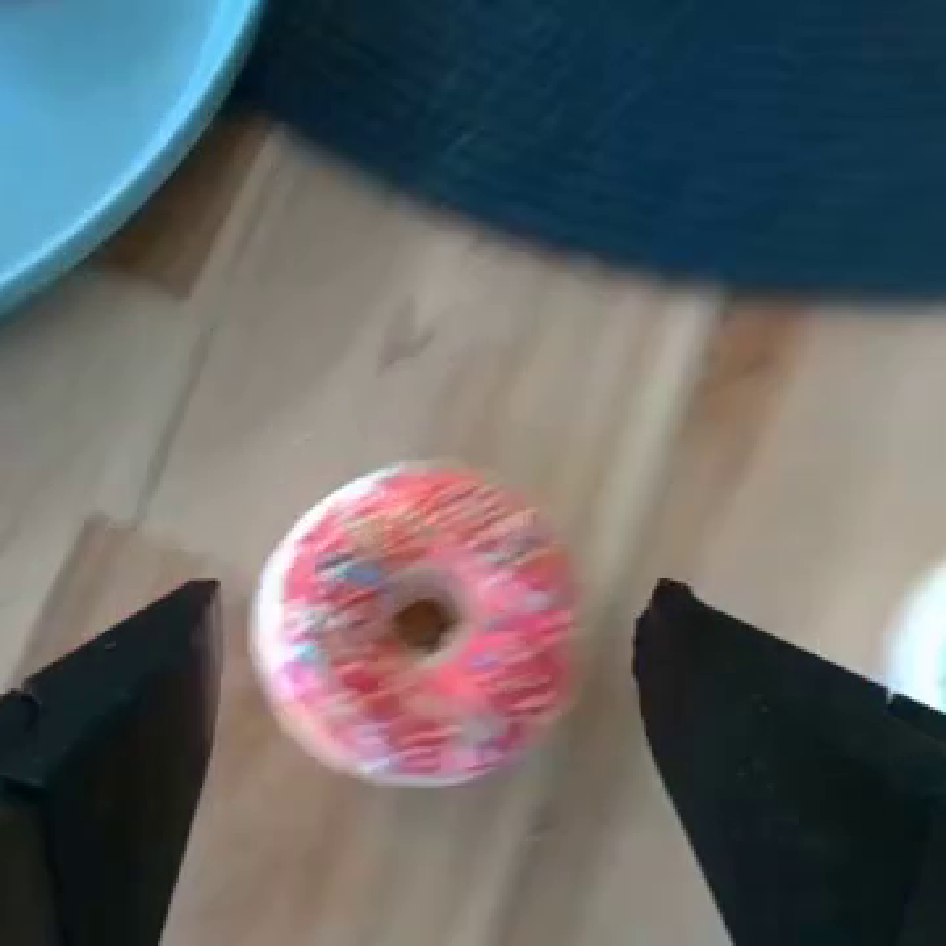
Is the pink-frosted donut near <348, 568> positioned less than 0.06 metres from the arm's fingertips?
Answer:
Yes.
